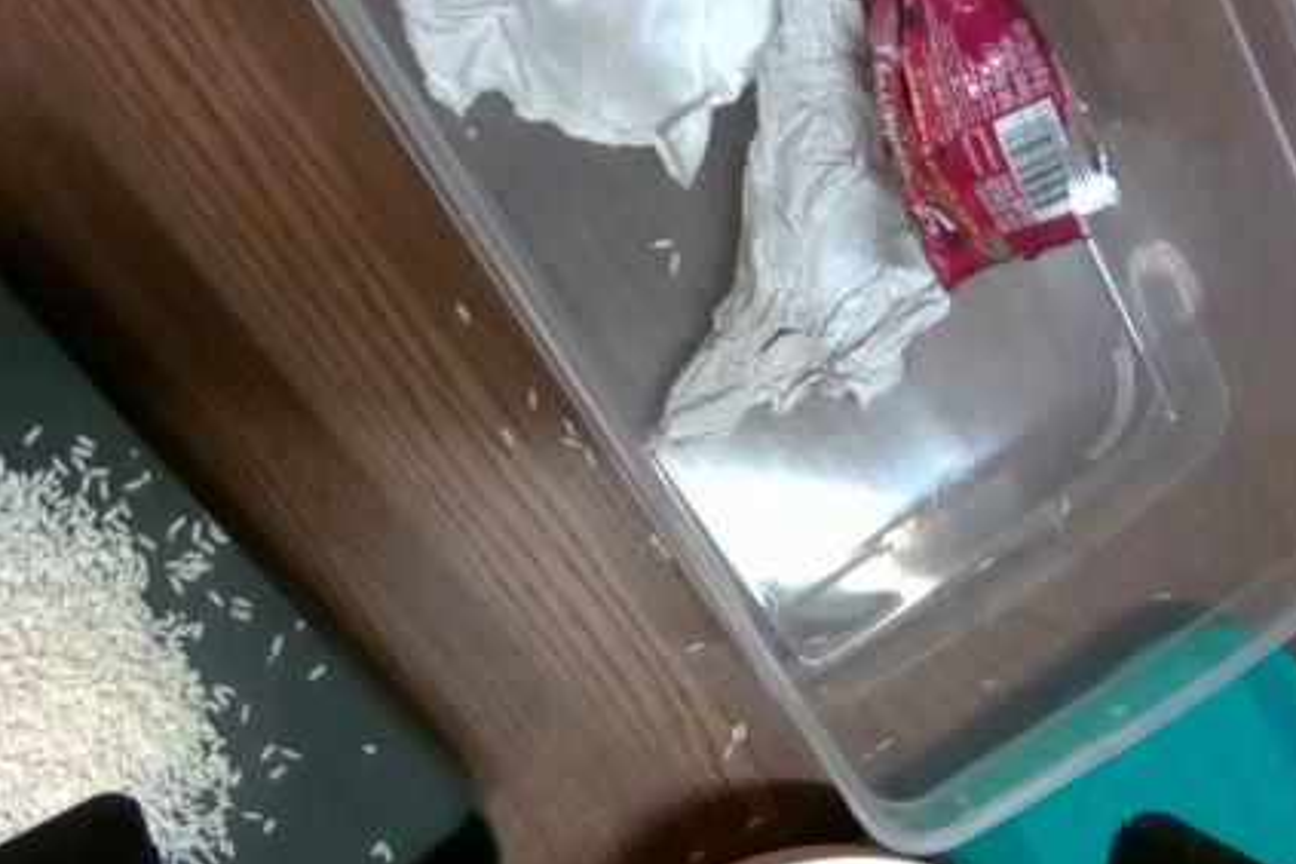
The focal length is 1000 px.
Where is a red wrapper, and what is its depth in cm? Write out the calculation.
Pixel: (975, 96)
Endpoints: (885, 123), (1062, 74)
Size in the image = √((1062 − 885)² + (123 − 74)²) = 184 px
True size ≈ 5.4 cm
Distance = focal length × true size ÷ size in the image = 1000 × 5.4 ÷ 184 = 29.3 cm
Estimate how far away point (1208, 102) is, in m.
0.257
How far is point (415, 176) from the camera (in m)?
0.301
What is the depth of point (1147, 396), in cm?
34.4
